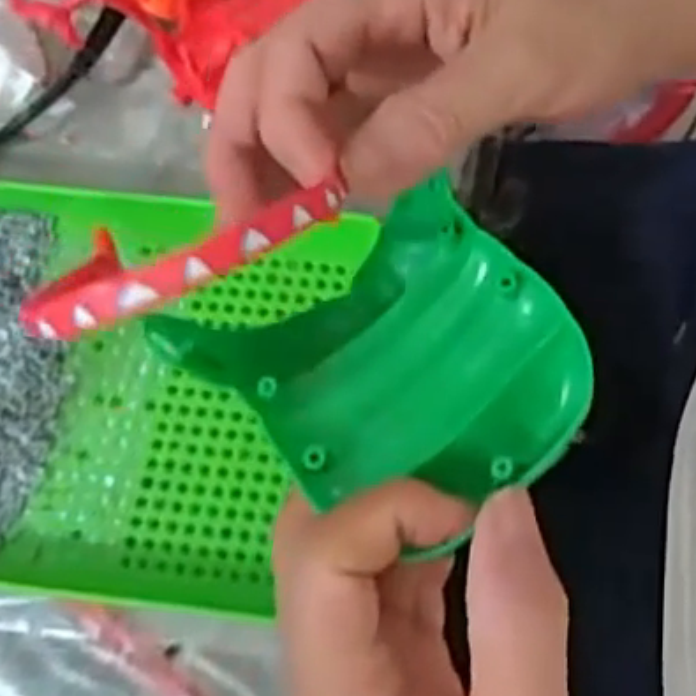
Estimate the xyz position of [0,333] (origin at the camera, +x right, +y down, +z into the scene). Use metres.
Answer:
(-0.133, -0.010, 0.438)

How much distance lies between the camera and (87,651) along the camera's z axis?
0.416 meters

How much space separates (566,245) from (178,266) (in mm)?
278

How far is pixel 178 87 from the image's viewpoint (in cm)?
46.3

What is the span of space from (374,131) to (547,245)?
22.4 cm

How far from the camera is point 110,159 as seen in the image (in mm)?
469

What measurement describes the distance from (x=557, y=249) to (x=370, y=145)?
0.742 ft

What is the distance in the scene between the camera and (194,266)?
213 mm

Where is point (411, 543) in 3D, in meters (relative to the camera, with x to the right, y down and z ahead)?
(0.017, 0.045, 0.254)

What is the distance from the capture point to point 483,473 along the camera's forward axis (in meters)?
0.268

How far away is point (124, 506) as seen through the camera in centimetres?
41.5

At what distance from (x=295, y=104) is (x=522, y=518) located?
4.41 inches

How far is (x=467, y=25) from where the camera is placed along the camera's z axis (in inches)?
10.17

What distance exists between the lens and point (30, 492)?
0.422 meters

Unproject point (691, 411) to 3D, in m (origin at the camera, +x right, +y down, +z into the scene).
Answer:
(0.149, 0.028, 0.432)

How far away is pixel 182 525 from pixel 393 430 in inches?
6.17

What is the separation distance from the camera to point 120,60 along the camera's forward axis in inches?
18.87
